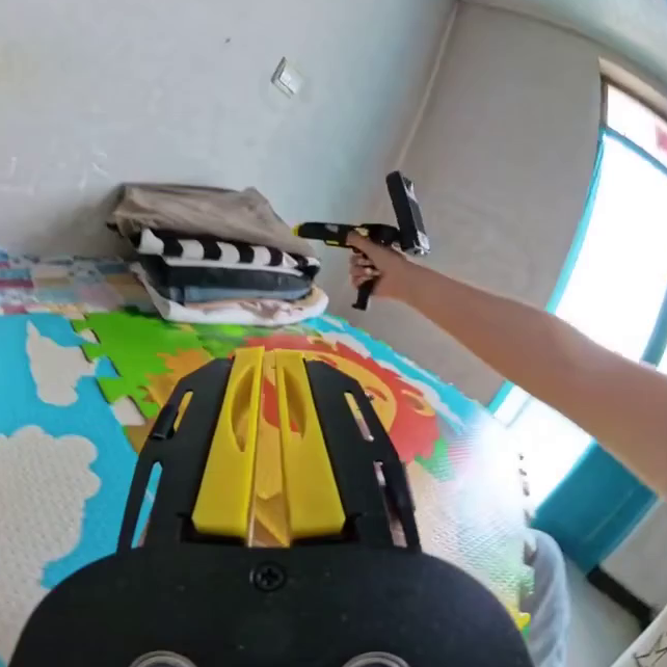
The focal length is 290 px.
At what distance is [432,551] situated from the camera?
0.27 metres

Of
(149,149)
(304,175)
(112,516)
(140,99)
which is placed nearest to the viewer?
(112,516)

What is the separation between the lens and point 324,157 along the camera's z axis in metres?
1.22

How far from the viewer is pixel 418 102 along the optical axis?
61.89 inches

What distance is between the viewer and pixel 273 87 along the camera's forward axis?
0.81m

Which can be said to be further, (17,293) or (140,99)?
(140,99)

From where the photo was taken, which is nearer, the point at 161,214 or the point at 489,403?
the point at 161,214

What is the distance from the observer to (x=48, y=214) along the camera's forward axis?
0.46m

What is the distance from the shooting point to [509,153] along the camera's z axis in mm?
1508

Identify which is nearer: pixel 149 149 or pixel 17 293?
pixel 17 293

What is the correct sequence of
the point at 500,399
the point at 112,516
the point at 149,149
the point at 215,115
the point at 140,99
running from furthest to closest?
the point at 500,399, the point at 215,115, the point at 149,149, the point at 140,99, the point at 112,516

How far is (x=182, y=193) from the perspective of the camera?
0.69 metres

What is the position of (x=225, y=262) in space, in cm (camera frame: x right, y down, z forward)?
(-20.9, -14.3, 54.1)

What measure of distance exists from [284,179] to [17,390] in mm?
1159

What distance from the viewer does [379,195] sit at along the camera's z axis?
179.0 centimetres

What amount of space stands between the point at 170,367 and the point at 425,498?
40.5 centimetres

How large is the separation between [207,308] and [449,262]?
5.306 ft

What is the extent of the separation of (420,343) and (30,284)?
188.1 centimetres

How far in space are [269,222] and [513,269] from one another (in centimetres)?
155.2

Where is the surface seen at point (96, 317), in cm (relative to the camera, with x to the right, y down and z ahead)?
(-41.2, -3.3, 40.0)

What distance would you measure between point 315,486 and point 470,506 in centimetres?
41.6

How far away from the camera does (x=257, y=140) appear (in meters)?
0.89

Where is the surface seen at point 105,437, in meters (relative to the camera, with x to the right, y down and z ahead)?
(-0.221, 0.104, 0.218)
